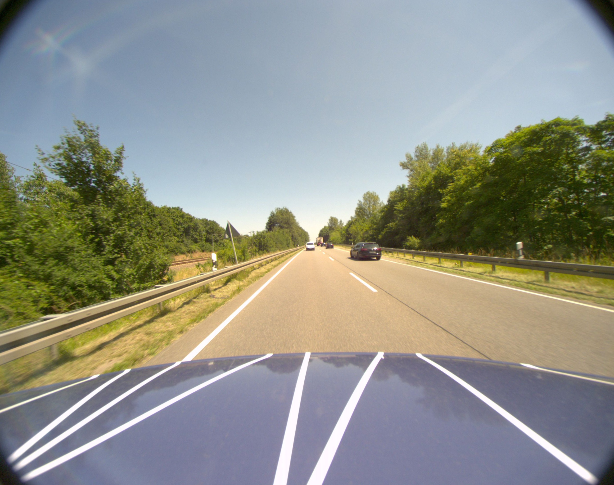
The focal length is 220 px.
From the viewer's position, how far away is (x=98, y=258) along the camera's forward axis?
23.5ft

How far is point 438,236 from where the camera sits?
21.4m

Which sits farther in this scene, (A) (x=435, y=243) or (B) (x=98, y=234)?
(A) (x=435, y=243)

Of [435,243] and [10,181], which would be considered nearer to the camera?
[435,243]

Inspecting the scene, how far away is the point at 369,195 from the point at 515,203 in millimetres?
66100

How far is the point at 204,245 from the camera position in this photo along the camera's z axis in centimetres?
7732

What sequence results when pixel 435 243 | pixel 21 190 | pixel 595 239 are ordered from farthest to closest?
pixel 21 190 > pixel 435 243 > pixel 595 239

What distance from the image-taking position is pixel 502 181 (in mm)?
15672

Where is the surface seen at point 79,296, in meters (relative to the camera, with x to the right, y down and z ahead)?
(-6.52, 1.48, 6.16)

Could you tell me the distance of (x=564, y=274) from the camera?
5.90 meters

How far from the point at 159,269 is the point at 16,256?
3.42m

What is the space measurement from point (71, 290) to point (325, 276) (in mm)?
8592

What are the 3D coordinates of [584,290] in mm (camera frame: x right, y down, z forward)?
(8702, 1444, 6803)

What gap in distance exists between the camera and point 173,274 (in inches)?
338

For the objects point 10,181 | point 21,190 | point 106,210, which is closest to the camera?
point 106,210

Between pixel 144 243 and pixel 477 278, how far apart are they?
12355 mm

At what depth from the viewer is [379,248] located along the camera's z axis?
14.9 meters

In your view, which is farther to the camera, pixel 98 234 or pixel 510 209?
pixel 510 209

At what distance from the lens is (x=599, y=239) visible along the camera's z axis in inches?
480

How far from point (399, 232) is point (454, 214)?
11.9 m

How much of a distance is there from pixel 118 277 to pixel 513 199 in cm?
2233

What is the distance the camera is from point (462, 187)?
20.4 m

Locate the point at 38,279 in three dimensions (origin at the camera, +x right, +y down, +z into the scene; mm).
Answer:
(-6826, 883, 5460)
